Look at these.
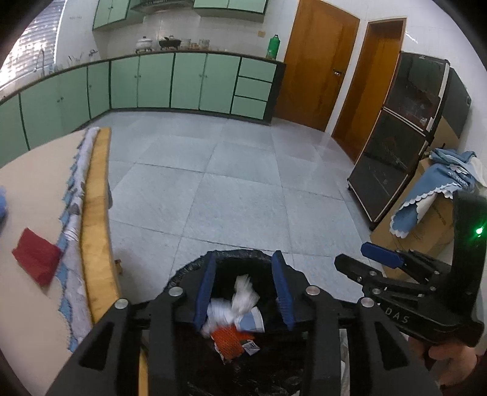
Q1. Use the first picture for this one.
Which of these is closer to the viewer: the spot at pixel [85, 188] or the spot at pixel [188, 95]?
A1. The nearer one is the spot at pixel [85, 188].

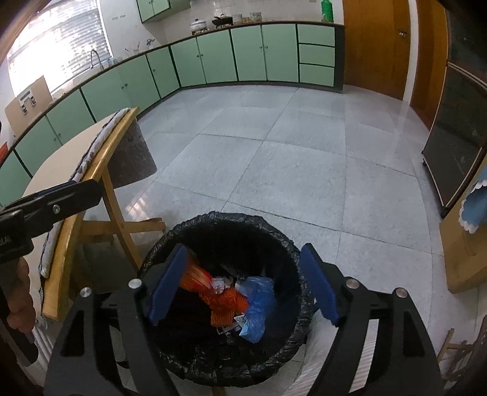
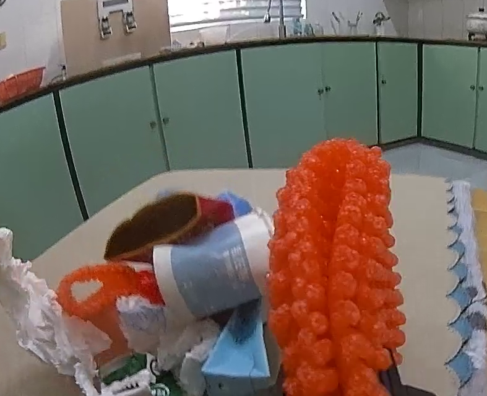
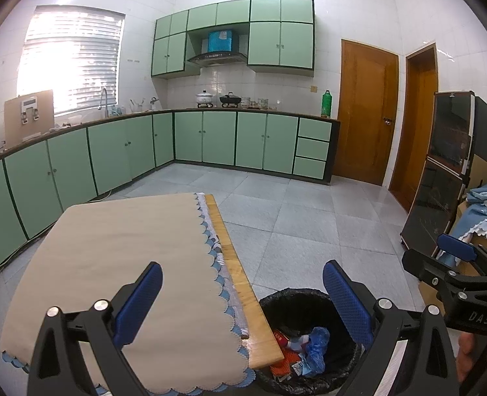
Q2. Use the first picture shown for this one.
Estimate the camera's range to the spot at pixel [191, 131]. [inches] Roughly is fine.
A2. 60 inches from the camera.

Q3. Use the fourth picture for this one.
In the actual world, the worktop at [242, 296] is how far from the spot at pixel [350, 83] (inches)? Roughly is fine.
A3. It's about 111 inches.

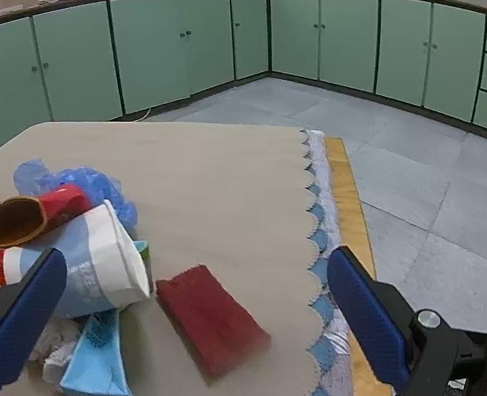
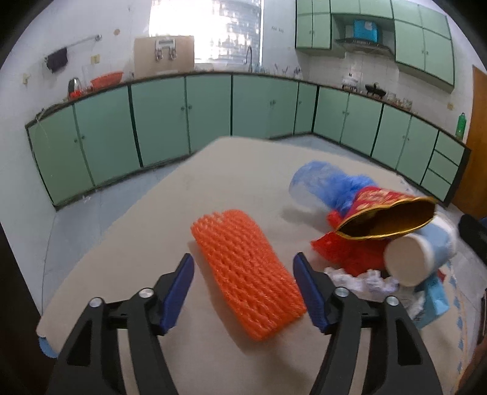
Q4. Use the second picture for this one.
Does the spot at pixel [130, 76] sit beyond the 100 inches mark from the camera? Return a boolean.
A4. false

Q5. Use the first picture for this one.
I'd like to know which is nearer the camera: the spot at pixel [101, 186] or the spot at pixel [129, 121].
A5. It's the spot at pixel [101, 186].

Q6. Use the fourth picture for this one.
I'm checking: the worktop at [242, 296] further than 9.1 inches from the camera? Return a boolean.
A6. true

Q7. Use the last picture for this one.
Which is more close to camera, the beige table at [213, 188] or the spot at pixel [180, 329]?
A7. Looks like the spot at pixel [180, 329].

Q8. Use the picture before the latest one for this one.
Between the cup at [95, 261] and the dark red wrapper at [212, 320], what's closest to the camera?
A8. The cup sits closer.

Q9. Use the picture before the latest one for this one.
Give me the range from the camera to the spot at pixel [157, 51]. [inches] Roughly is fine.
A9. 69 inches, roughly.

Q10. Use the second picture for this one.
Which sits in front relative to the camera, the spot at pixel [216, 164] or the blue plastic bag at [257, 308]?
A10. That would be the blue plastic bag at [257, 308].

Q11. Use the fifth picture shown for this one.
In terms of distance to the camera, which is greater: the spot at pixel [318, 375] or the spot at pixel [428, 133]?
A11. My answer is the spot at pixel [428, 133].

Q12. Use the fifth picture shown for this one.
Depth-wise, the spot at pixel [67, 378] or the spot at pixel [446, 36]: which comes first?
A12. The spot at pixel [67, 378], by the look of it.

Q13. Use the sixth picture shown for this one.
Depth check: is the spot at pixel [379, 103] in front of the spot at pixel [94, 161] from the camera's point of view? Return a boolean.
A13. false

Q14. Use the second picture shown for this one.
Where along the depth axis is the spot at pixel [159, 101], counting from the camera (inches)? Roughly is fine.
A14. About 78 inches.

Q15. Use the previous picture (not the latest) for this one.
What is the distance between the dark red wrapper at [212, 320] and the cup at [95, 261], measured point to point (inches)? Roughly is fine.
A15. They're about 4 inches apart.

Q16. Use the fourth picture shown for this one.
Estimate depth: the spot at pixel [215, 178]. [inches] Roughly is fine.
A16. Depth: 88 inches.

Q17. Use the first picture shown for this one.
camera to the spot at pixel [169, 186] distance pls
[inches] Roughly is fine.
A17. About 38 inches.

